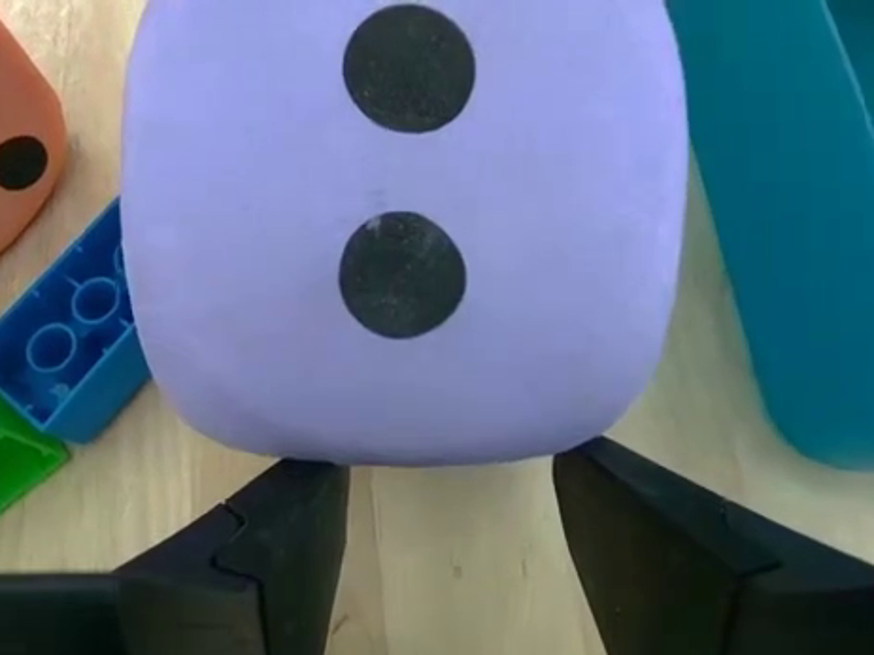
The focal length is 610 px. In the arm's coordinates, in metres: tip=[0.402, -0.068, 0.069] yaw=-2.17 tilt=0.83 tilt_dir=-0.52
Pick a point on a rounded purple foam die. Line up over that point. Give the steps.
Rounded purple foam die: pixel (406, 163)
Where the gripper would land: (448, 446)
Offset right in the picture ~ -0.004 m
Offset up in the picture ~ 0.022 m
Picture right, in the arm's axes = (cos(yaw), sin(yaw)) = (cos(-2.17), sin(-2.17)) = (-0.564, -0.826)
Picture up, in the arm's axes = (-sin(yaw), cos(yaw)) = (0.826, -0.564)
Move = offset right * picture right + offset up * picture up = -0.004 * (-0.564, -0.826) + 0.022 * (0.826, -0.564) = (0.020, -0.009) m
Target = tip + move = (0.402, -0.068) + (0.020, -0.009) = (0.422, -0.077) m
Length of the move = sqrt(0.020**2 + (-0.009)**2) = 0.022 m
Lined up to begin with (within 0.02 m)? 0.022 >= 0.02, so no
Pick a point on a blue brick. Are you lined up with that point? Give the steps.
Blue brick: pixel (57, 355)
Where the gripper would land: (448, 446)
Offset right in the picture ~ -0.100 m
Offset up in the picture ~ 0.036 m
Picture right, in the arm's axes = (cos(yaw), sin(yaw)) = (cos(-2.17), sin(-2.17)) = (-0.564, -0.826)
Picture up, in the arm's axes = (-sin(yaw), cos(yaw)) = (0.826, -0.564)
Move = offset right * picture right + offset up * picture up = -0.100 * (-0.564, -0.826) + 0.036 * (0.826, -0.564) = (0.086, 0.062) m
Target = tip + move = (0.402, -0.068) + (0.086, 0.062) = (0.488, -0.006) m
Length of the move = sqrt(0.086**2 + 0.062**2) = 0.106 m
Lined up (within 0.02 m)? 0.106 >= 0.02, so no
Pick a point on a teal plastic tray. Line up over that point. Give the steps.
Teal plastic tray: pixel (842, 83)
Where the gripper would land: (448, 446)
Offset right in the picture ~ 0.078 m
Offset up in the picture ~ 0.064 m
Picture right, in the arm's axes = (cos(yaw), sin(yaw)) = (cos(-2.17), sin(-2.17)) = (-0.564, -0.826)
Picture up, in the arm's axes = (-sin(yaw), cos(yaw)) = (0.826, -0.564)
Move = offset right * picture right + offset up * picture up = 0.078 * (-0.564, -0.826) + 0.064 * (0.826, -0.564) = (0.009, -0.101) m
Target = tip + move = (0.402, -0.068) + (0.009, -0.101) = (0.411, -0.169) m
Length of the move = sqrt(0.009**2 + (-0.101)**2) = 0.101 m
Lined up to begin with (within 0.02 m)? 0.101 >= 0.02, so no
